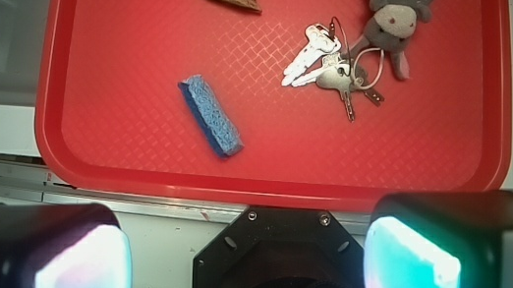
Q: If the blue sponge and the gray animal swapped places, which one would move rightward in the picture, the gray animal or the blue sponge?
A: the blue sponge
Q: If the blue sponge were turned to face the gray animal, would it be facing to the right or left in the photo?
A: right
